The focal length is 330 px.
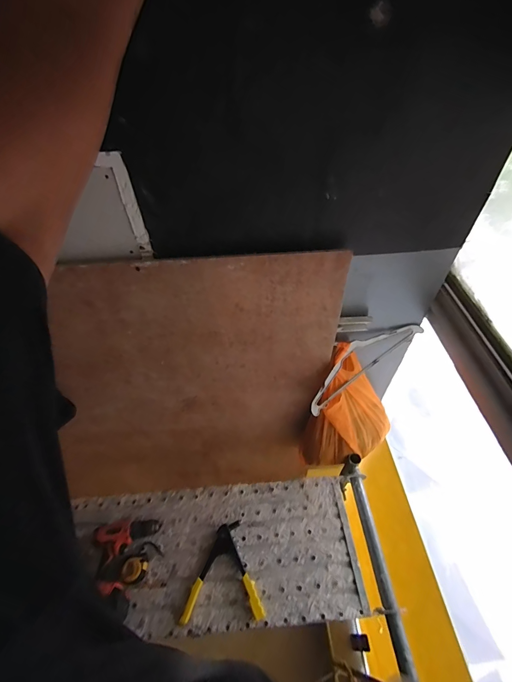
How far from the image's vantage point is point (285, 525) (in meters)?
1.041

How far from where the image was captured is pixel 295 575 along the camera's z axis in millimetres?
954

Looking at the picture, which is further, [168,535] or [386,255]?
[168,535]

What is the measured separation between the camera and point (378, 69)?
1.691 ft

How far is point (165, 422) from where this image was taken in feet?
3.874

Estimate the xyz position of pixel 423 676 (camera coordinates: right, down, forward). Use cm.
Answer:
(57.7, 115.8, 112.3)

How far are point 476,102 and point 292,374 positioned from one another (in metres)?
0.756

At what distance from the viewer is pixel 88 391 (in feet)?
3.305

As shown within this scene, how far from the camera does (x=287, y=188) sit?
66.0 centimetres

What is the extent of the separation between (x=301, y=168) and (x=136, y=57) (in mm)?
317

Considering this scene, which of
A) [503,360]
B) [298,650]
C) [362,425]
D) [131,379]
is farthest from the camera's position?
[298,650]

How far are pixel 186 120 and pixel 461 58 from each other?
448mm

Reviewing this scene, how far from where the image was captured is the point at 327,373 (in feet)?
3.324

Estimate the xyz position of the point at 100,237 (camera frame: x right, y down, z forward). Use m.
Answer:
(-0.313, -0.208, 0.655)

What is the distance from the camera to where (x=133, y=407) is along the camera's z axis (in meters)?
1.109

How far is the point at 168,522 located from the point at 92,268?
0.832 meters

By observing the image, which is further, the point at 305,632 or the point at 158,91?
the point at 305,632

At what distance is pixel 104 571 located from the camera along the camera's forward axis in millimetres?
950

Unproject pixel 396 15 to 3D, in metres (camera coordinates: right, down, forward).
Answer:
(0.200, -0.464, 0.464)

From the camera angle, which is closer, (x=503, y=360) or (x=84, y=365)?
(x=503, y=360)

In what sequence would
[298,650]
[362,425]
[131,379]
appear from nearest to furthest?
[131,379] → [362,425] → [298,650]

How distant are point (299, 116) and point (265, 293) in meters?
0.359

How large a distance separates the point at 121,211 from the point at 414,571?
1540 mm
